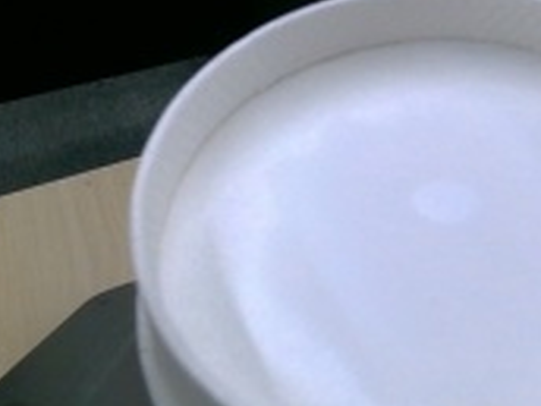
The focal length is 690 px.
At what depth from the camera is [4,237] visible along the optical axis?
527 millimetres

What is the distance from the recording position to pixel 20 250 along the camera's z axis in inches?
20.34

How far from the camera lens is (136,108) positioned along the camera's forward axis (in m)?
1.691

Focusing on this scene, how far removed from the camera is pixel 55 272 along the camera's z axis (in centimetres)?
49.7

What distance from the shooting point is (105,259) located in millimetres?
499

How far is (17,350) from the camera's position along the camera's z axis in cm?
45.6

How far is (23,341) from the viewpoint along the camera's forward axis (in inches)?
18.12

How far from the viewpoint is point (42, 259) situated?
1.665ft
